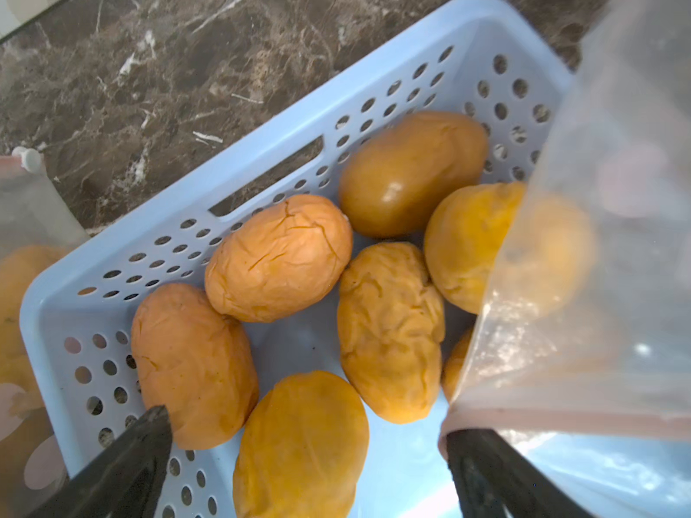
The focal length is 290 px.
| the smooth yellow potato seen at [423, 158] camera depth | 14.2 cm |
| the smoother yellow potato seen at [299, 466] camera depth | 12.9 cm |
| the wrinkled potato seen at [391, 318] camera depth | 14.0 cm |
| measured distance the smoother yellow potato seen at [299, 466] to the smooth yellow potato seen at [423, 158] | 14.5 cm |
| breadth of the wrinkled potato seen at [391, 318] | 5.3 cm |
